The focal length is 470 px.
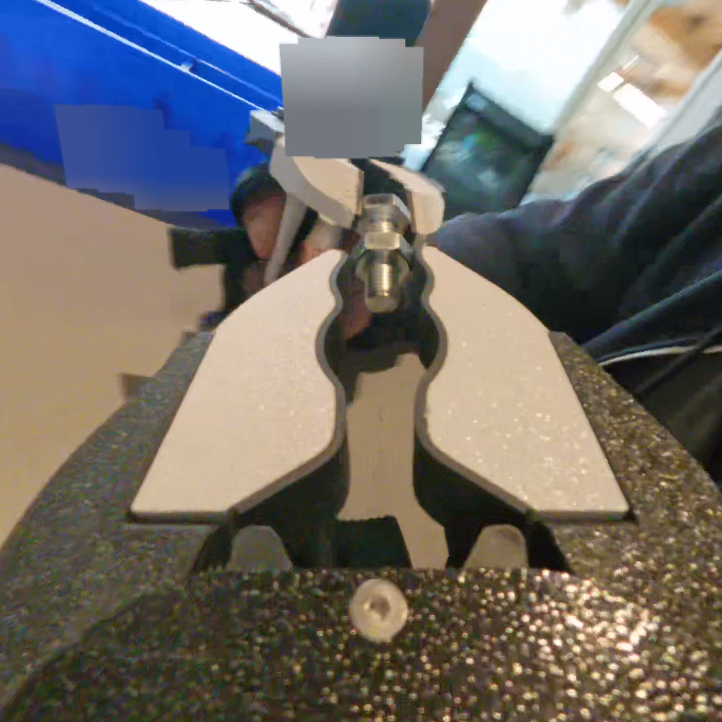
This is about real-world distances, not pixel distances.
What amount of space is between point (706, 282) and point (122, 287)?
365 mm

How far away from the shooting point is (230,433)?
0.250 feet

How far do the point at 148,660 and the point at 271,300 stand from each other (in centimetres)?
6.7

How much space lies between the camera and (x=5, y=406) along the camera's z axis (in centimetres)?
19.0

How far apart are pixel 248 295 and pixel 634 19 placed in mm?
3491

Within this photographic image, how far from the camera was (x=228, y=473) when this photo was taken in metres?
0.071

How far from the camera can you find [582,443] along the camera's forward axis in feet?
0.237

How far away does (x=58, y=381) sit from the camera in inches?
8.18

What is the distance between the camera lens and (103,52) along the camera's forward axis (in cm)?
27.6

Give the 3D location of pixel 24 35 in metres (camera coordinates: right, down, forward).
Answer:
(-0.203, -0.199, 0.266)

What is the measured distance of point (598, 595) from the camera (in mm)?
53

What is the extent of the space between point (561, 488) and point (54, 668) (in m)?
0.061

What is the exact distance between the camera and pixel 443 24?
4.922 feet

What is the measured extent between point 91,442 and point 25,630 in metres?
0.026

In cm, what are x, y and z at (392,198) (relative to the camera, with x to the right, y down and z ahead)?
(1.0, -5.1, 13.8)

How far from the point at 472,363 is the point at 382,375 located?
24.7cm

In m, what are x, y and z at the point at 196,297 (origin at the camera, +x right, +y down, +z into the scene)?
(-0.103, -0.043, 0.296)

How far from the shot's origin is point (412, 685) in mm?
48
